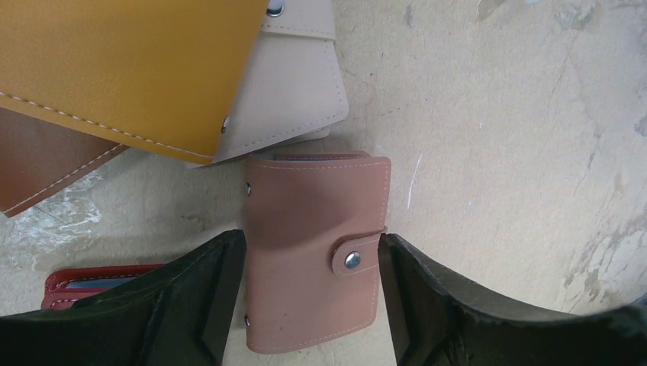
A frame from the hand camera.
If a printed copy of the photo were rotated by 180 degrees once, where would the mustard-yellow wallet at <122, 69> be, right or left? Answer in JSON.
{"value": "right"}
To come at the mustard-yellow wallet at <122, 69> from its side facing the gripper, should you approach it from its right or left, in the camera's view? Answer in JSON.
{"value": "right"}
